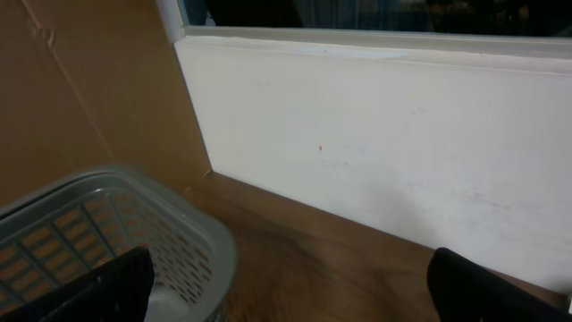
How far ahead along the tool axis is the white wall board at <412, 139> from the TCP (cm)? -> 36.3 cm.
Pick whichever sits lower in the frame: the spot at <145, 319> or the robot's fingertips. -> The spot at <145, 319>.
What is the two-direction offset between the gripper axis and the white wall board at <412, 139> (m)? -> 0.199 m right, 0.100 m down.
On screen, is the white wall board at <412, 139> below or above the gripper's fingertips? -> Above.
